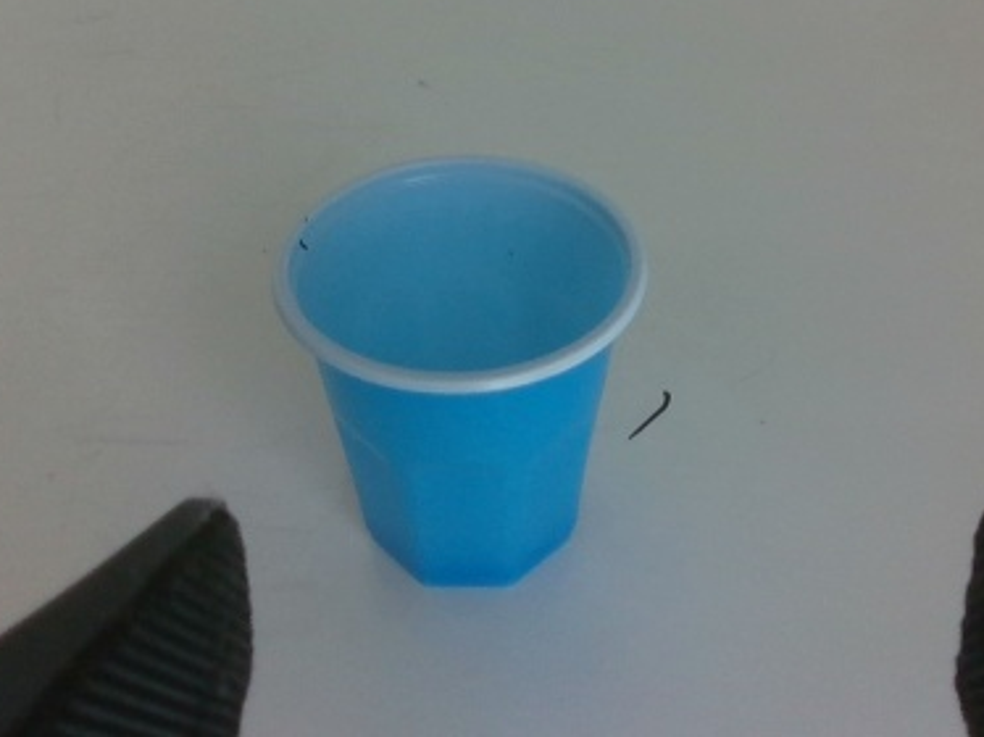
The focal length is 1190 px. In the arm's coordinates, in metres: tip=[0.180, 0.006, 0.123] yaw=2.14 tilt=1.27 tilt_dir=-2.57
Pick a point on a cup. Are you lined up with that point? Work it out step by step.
Cup: pixel (459, 288)
Spot straight below the gripper: below the picture
Offset right in the picture: about -0.028 m
Offset up in the picture: about 0.141 m
Picture right, in the arm's axes = (cos(yaw), sin(yaw)) = (cos(2.14), sin(2.14)) = (-0.539, 0.842)
Picture up, in the arm's axes = (-sin(yaw), cos(yaw)) = (-0.842, -0.539)
Move = offset right * picture right + offset up * picture up = -0.028 * (-0.539, 0.842) + 0.141 * (-0.842, -0.539) = (-0.104, -0.100) m
New position = tip + move = (0.180, 0.006) + (-0.104, -0.100) = (0.076, -0.094) m
Length of the move = sqrt((-0.104)^2 + (-0.100)^2) = 0.144 m
Lined up (within 0.02 m)? 0.144 >= 0.02, so no
